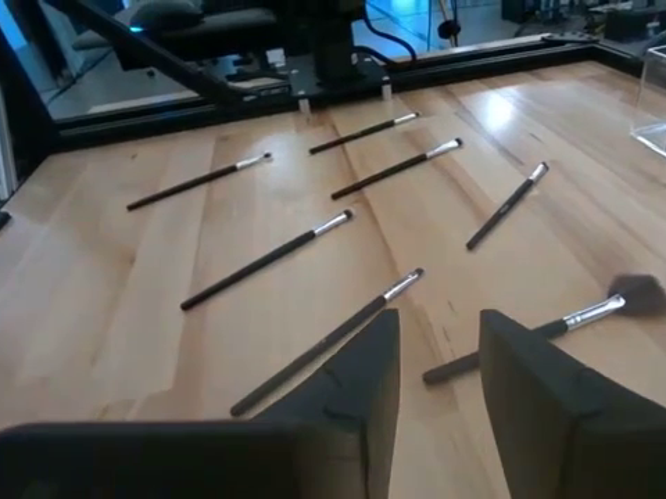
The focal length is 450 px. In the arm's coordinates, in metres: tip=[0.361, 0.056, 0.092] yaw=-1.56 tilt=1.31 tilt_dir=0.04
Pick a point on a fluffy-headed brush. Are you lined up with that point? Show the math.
Fluffy-headed brush: pixel (569, 322)
Spot straight below the gripper: below the picture
Error right in the picture: about 0.072 m
Error up in the picture: about 0.102 m
Picture right, in the arm's axes = (cos(yaw), sin(yaw)) = (cos(-1.56), sin(-1.56)) = (0.011, -1.000)
Picture up, in the arm's axes = (-sin(yaw), cos(yaw)) = (1.000, 0.011)
Move = error right * picture right + error up * picture up = 0.072 * (0.011, -1.000) + 0.102 * (1.000, 0.011) = (0.103, -0.071) m
New position = tip + move = (0.361, 0.056) + (0.103, -0.071) = (0.464, -0.015) m
Distance to move = sqrt(0.103^2 + (-0.071)^2) = 0.125 m
Lined up (within 0.02 m)? 0.125 >= 0.02, so no
